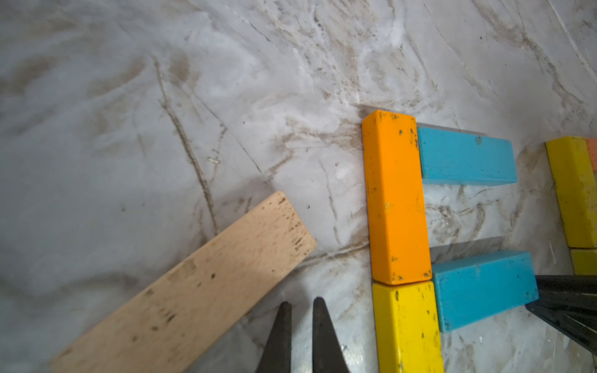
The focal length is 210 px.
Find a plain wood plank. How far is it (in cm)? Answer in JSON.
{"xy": [193, 290], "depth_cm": 7.6}
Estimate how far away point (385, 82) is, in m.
0.139
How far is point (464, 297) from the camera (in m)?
0.117
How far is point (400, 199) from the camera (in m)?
0.112
